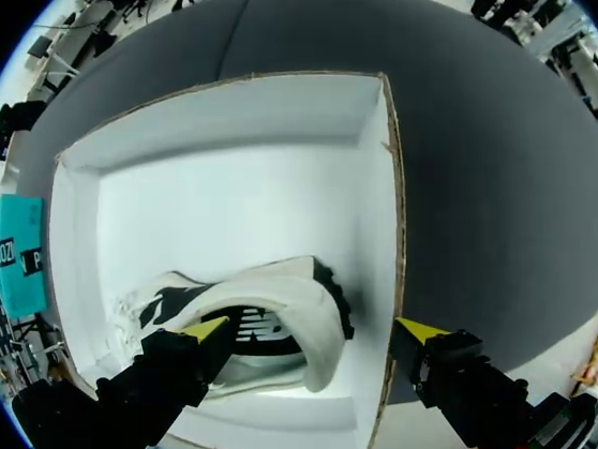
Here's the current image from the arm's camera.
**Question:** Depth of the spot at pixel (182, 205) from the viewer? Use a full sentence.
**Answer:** The distance between the camera and the spot at pixel (182, 205) comes out to 22.9 cm.

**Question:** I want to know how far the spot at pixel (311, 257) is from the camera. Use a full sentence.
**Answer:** The picture puts the spot at pixel (311, 257) at a depth of 20.5 cm.

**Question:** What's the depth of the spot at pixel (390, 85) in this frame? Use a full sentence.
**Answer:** The spot at pixel (390, 85) lies at roughly 21.7 cm from the camera.

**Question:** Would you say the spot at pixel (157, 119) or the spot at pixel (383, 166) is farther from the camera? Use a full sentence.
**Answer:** Looking at the spot at pixel (157, 119) and the spot at pixel (383, 166), the one further back is the spot at pixel (157, 119).

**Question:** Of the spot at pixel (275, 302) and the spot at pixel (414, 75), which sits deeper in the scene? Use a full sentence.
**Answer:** Of the spot at pixel (275, 302) and the spot at pixel (414, 75), the more distant from the viewpoint is the spot at pixel (414, 75).

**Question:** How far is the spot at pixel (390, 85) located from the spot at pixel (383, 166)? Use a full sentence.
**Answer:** The segment joining the spot at pixel (390, 85) and the spot at pixel (383, 166) has a length of 16.8 cm.

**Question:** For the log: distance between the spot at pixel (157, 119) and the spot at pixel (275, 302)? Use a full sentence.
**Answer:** A string stretched from the spot at pixel (157, 119) to the spot at pixel (275, 302) would measure 17.5 cm.

